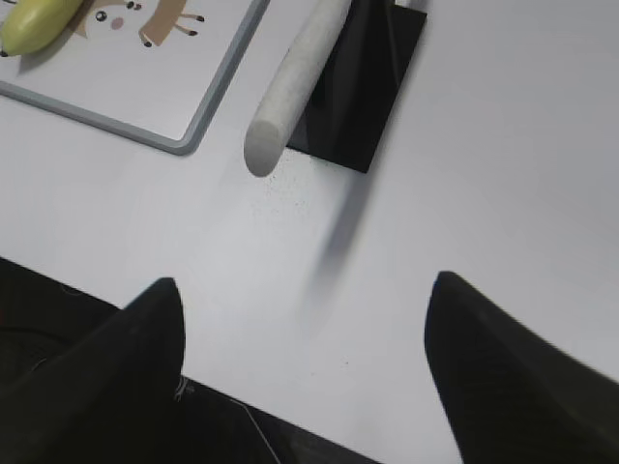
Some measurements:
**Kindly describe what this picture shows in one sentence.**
The picture shows a pale tabletop viewed between two dark gripper fingers, with a pale cylindrical object beside a flat black item and, at the upper left, part of a grey-rimmed tray holding a yellow-green object.

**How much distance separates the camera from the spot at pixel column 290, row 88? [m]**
Roughly 0.221 metres from the viewpoint.

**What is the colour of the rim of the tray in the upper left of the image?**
Grey.

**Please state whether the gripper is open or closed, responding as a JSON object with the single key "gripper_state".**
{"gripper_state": "open"}

